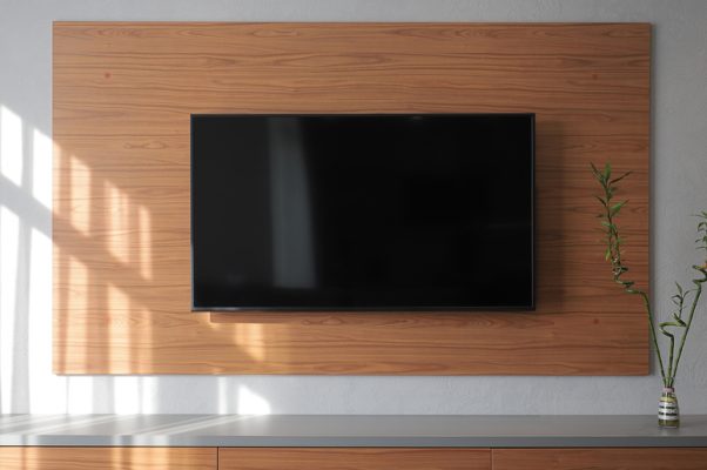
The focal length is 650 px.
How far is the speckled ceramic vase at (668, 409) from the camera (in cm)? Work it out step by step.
Edges: (668, 387), (668, 427)
Physical span ≈ 13.4 cm
Span in pixels = 427 - 387 = 40 px
Distance = focal length · physical span / span in pixels = 650 · 13.4 / 40 = 217.8 cm
